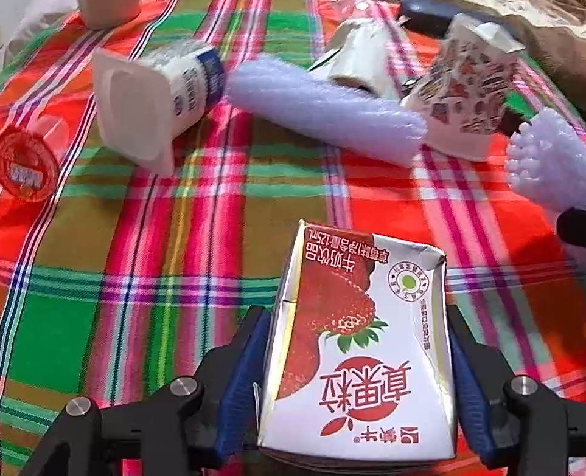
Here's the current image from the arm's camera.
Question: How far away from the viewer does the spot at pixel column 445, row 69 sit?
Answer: 0.185 m.

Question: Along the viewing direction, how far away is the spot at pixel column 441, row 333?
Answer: 0.097 m.

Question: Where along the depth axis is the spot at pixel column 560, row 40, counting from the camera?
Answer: 0.537 m.

